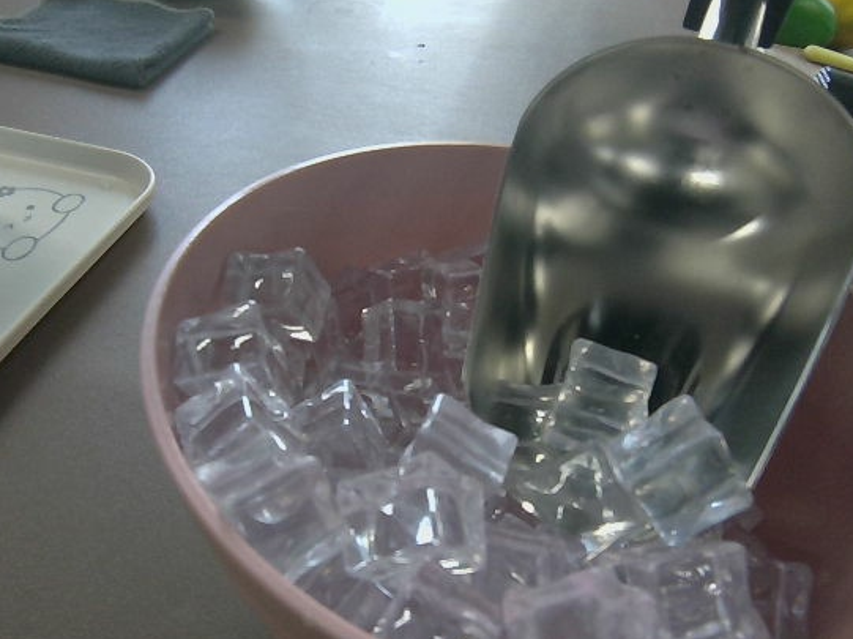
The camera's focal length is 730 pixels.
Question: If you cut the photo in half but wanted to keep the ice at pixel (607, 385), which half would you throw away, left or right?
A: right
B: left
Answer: B

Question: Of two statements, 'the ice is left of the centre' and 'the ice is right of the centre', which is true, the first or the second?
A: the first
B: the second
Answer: B

